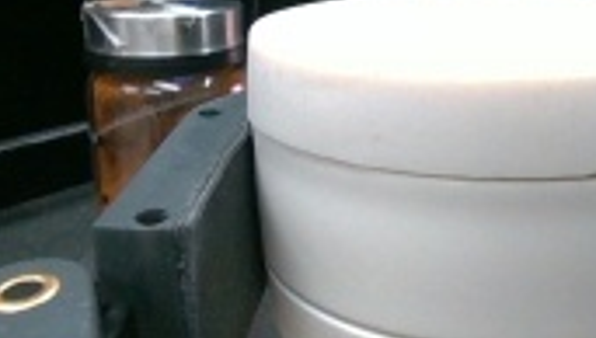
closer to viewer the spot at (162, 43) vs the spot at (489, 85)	spot at (489, 85)
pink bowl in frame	False.
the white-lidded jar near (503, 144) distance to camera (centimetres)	6
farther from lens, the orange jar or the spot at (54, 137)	spot at (54, 137)
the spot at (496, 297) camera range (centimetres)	7
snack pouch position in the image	Can't see any snack pouch.
